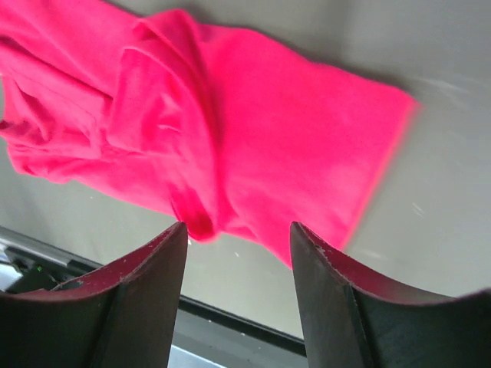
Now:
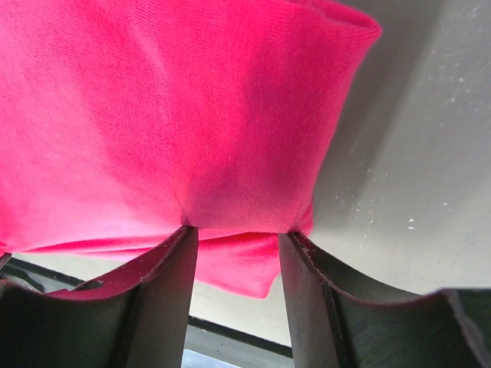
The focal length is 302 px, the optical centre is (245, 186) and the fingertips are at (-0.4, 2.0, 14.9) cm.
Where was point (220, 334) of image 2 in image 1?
[257, 338]
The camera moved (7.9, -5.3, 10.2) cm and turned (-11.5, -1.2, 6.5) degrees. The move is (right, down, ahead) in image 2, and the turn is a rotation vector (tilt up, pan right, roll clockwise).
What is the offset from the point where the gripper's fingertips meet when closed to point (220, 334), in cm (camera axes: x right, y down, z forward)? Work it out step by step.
In image 1: (257, 338)
Lens distortion: small
Corrected for the turn = (257, 338) rotated by (11.5, 1.2, -6.5) degrees = (275, 266)
Shift in y = 266 - 334 = -68 px
Pixels from centre = 266 - 186 = 80 px
Depth = (focal length * move down - pixels from centre * move ahead) / shift = (302 * (-5.3) - 80 * 10.2) / (-68) = (-1600.6 - 816) / (-68) = -2416.6 / (-68) = 35.5 cm
Right of the camera: about -3.0 cm
Down from the camera: about 17.6 cm
Offset = (right, down, depth) - fingertips = (-3.0, 17.6, 35.5) - (-0.4, 2.0, 14.9) = (-2.6, 15.6, 20.6) cm
Between the fingers? no
